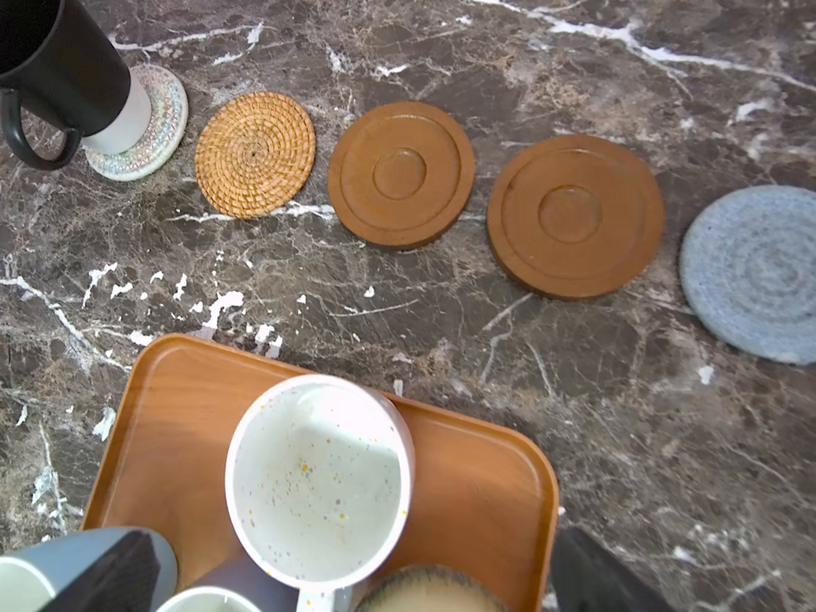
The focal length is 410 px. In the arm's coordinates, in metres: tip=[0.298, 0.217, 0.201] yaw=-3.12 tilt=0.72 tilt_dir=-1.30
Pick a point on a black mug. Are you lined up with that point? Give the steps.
Black mug: at (29, 70)
Going straight down, the gripper lands at: (391, 487)
Error right in the picture ≈ -0.232 m
Error up in the picture ≈ 0.238 m
Picture right, in the arm's axes = (cos(yaw), sin(yaw)) = (cos(-3.12), sin(-3.12)) = (-1.000, -0.022)
Picture up, in the arm's axes = (-sin(yaw), cos(yaw)) = (0.022, -1.000)
Move = error right × picture right + error up × picture up = -0.232 × (-1.000, -0.022) + 0.238 × (0.022, -1.000) = (0.237, -0.233) m
Goal = tip + move = (0.298, 0.217) + (0.237, -0.233) = (0.535, -0.016) m
Length of the move = √(0.237² + (-0.233)²) = 0.332 m
Lined up (within 0.02 m)? 0.332 ≥ 0.02, so no
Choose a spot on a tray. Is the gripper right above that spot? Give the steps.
Tray: at (483, 514)
Going straight down, the gripper lands at: (391, 487)
Error right in the picture ≈ 0.047 m
Error up in the picture ≈ -0.027 m
Picture right, in the arm's axes = (cos(yaw), sin(yaw)) = (cos(-3.12), sin(-3.12)) = (-1.000, -0.022)
Picture up, in the arm's axes = (-sin(yaw), cos(yaw)) = (0.022, -1.000)
Move = error right × picture right + error up × picture up = 0.047 × (-1.000, -0.022) + (-0.027) × (0.022, -1.000) = (-0.048, 0.026) m
Goal = tip + move = (0.298, 0.217) + (-0.048, 0.026) = (0.250, 0.243) m
Length of the move = √((-0.048)² + 0.026²) = 0.055 m
Lined up (within 0.02 m)? 0.055 ≥ 0.02, so no
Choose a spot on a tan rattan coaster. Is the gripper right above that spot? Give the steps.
Tan rattan coaster: at (254, 149)
Going straight down, the gripper lands at: (391, 487)
Error right in the picture ≈ -0.118 m
Error up in the picture ≈ 0.233 m
Picture right, in the arm's axes = (cos(yaw), sin(yaw)) = (cos(-3.12), sin(-3.12)) = (-1.000, -0.022)
Picture up, in the arm's axes = (-sin(yaw), cos(yaw)) = (0.022, -1.000)
Move = error right × picture right + error up × picture up = -0.118 × (-1.000, -0.022) + 0.233 × (0.022, -1.000) = (0.123, -0.230) m
Goal = tip + move = (0.298, 0.217) + (0.123, -0.230) = (0.421, -0.013) m
Length of the move = √(0.123² + (-0.230)²) = 0.261 m
Lined up (within 0.02 m)? 0.261 ≥ 0.02, so no
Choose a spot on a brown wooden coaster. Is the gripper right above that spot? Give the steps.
Brown wooden coaster: at (577, 211)
Going straight down, the gripper lands at: (391, 487)
Error right in the picture ≈ 0.121 m
Error up in the picture ≈ 0.156 m
Picture right, in the arm's axes = (cos(yaw), sin(yaw)) = (cos(-3.12), sin(-3.12)) = (-1.000, -0.022)
Picture up, in the arm's axes = (-sin(yaw), cos(yaw)) = (0.022, -1.000)
Move = error right × picture right + error up × picture up = 0.121 × (-1.000, -0.022) + 0.156 × (0.022, -1.000) = (-0.118, -0.159) m
Goal = tip + move = (0.298, 0.217) + (-0.118, -0.159) = (0.180, 0.058) m
Length of the move = √((-0.118)² + (-0.159)²) = 0.198 m
Lined up (within 0.02 m)? 0.198 ≥ 0.02, so no
